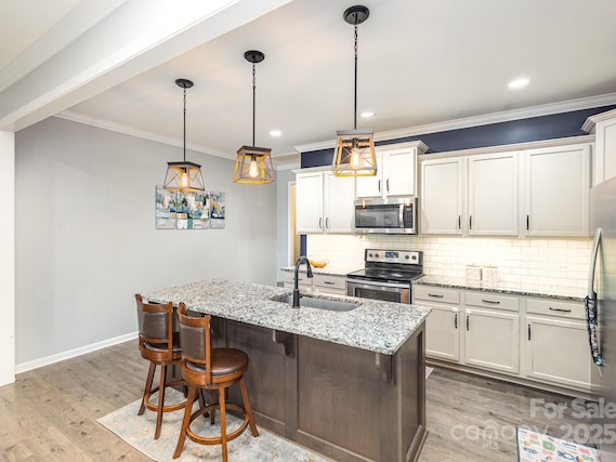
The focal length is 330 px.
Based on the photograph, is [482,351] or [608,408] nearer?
[608,408]

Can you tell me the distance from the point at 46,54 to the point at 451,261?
4.32 m

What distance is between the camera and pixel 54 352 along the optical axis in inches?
141

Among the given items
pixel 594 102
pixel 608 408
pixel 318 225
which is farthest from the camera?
pixel 318 225

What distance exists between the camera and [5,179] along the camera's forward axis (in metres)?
3.01

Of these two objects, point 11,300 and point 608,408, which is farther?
point 11,300

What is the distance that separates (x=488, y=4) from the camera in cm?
192

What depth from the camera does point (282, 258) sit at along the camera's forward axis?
672 cm

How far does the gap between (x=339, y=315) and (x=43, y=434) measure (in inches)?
91.5

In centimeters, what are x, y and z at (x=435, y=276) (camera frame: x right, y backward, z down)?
(153, -406, 55)

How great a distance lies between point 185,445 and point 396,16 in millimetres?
3089

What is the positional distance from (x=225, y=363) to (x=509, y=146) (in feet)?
11.1

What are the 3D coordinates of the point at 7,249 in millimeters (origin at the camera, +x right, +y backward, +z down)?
(-2832, -3018, 174)

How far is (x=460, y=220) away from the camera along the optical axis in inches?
147

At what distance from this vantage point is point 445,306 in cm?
351

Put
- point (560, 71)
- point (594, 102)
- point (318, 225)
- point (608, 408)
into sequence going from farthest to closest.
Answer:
point (318, 225) > point (594, 102) > point (560, 71) > point (608, 408)

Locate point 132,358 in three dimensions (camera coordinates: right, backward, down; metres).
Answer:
(-1.99, -3.69, 1.45)

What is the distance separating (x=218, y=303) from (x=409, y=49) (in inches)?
90.1

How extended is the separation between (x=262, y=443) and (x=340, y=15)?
281 cm

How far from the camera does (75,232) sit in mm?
3723

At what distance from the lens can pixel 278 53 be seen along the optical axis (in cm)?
242

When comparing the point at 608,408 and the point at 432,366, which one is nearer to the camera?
the point at 608,408

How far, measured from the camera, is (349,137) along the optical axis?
6.95ft
